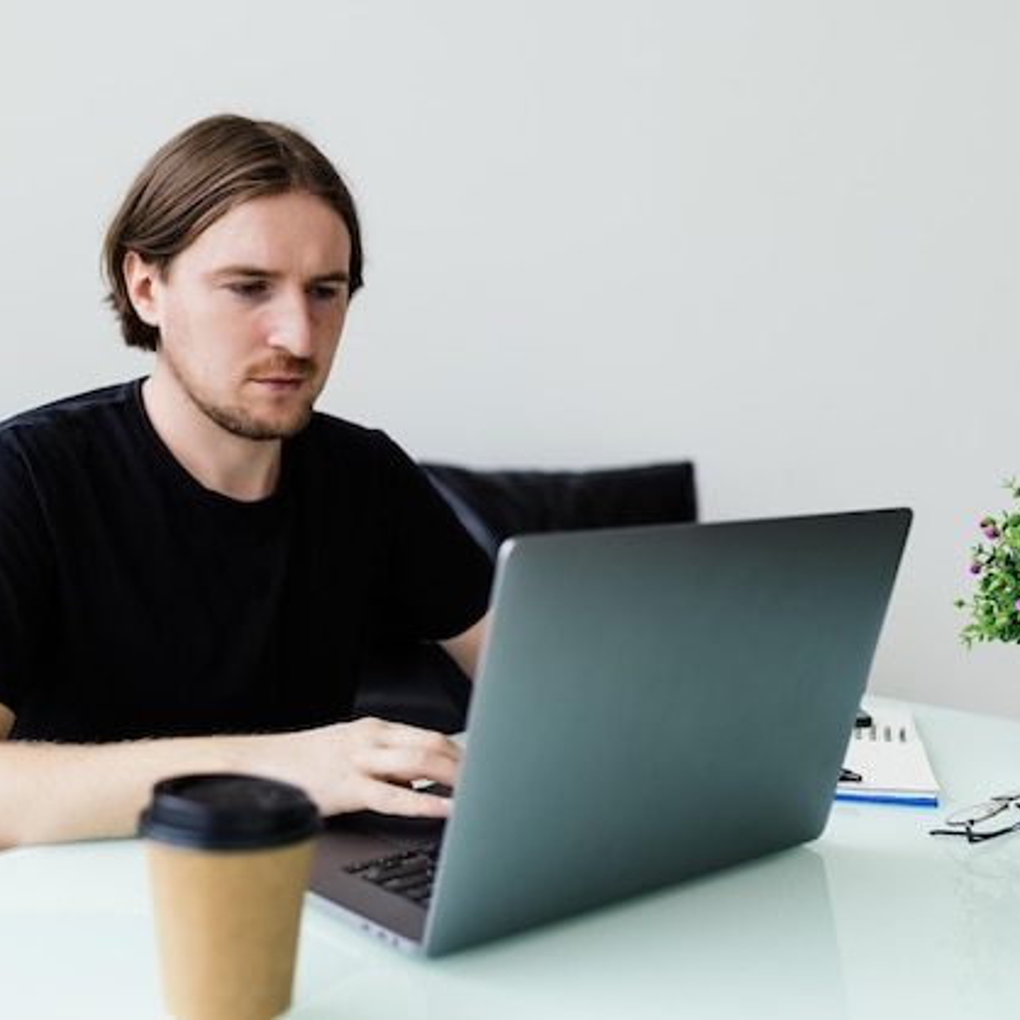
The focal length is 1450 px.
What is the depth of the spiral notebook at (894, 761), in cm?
143.8
